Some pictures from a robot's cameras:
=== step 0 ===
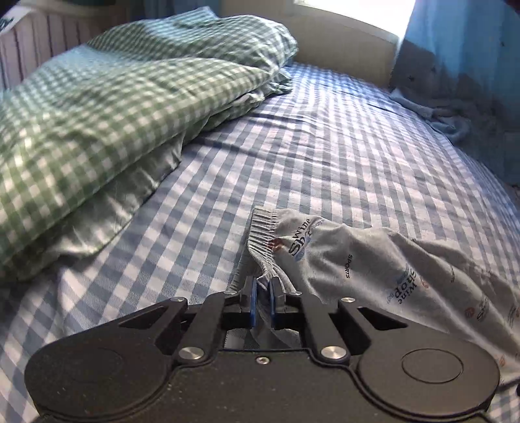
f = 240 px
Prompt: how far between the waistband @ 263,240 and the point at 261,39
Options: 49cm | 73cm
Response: 49cm

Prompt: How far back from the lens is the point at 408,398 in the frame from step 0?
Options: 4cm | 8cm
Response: 4cm

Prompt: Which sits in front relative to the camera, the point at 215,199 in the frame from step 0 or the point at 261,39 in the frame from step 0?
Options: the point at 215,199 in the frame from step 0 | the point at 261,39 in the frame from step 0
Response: the point at 215,199 in the frame from step 0

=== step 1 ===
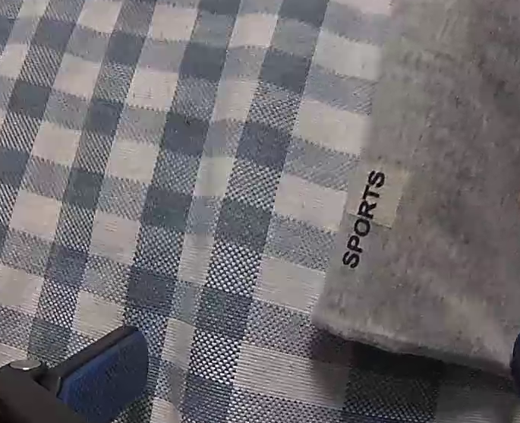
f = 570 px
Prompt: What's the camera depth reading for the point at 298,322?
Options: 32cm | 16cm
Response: 16cm

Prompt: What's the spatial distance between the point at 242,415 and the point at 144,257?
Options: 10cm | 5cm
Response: 5cm

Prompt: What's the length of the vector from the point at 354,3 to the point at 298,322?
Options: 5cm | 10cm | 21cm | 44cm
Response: 10cm

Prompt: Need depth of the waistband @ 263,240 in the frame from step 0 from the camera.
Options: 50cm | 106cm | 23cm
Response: 23cm

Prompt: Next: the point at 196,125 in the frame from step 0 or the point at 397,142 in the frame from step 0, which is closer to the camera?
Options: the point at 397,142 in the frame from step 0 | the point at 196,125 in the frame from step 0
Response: the point at 196,125 in the frame from step 0

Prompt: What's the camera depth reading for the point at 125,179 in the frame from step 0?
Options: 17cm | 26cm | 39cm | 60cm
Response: 26cm

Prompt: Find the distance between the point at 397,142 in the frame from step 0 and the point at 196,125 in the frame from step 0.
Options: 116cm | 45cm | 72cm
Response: 45cm

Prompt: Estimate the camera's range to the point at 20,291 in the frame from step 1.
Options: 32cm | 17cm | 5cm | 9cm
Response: 17cm

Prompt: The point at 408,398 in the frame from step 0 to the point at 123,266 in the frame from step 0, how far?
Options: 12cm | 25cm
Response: 25cm

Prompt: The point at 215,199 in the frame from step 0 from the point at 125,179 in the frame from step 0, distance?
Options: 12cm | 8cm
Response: 12cm

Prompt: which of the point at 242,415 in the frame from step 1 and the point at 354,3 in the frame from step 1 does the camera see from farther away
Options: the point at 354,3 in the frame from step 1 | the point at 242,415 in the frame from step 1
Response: the point at 354,3 in the frame from step 1

